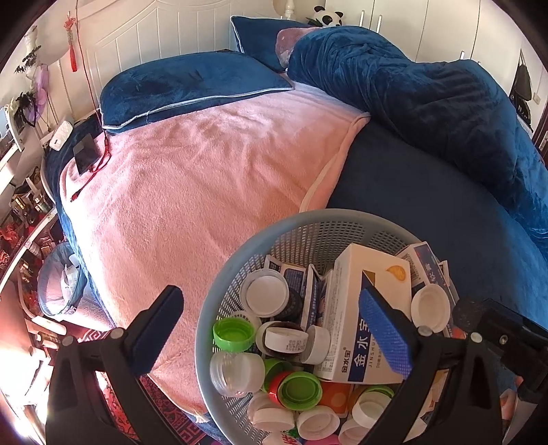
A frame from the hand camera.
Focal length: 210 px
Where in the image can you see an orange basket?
There isn't an orange basket in this view.
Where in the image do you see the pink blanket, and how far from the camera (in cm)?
x=192, y=192, 31.1 centimetres
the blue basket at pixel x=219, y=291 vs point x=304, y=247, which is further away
For the blue basket at pixel x=219, y=291 versus point x=304, y=247, the deeper object is point x=304, y=247.
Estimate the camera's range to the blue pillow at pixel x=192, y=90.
By my estimate, the blue pillow at pixel x=192, y=90 is 50.2 centimetres from the camera.
